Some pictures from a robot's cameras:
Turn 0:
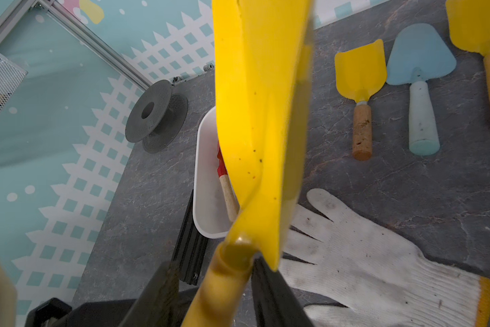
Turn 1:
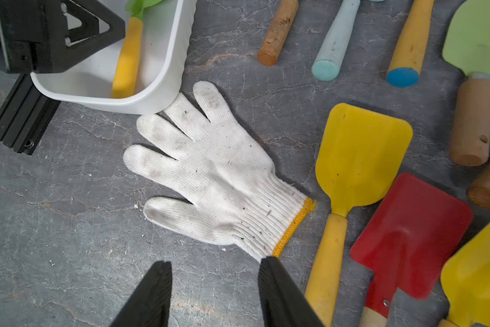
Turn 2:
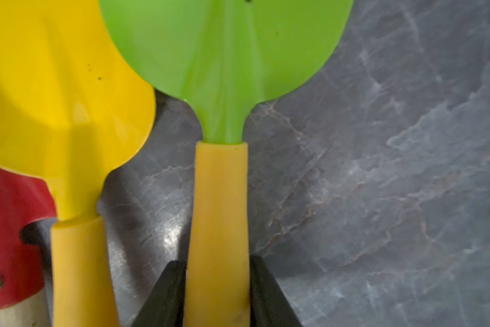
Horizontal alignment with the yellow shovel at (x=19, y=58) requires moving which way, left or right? Left.
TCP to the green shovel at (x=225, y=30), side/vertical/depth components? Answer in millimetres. Right 2 millimetres, up 87 millimetres, forward 14 millimetres.
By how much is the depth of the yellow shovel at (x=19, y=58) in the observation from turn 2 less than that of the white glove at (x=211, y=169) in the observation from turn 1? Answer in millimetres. 172 millimetres.
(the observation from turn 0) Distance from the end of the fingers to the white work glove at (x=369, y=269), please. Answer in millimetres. 252 millimetres.
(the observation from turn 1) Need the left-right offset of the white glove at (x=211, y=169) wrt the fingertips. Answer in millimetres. Left 5 millimetres.
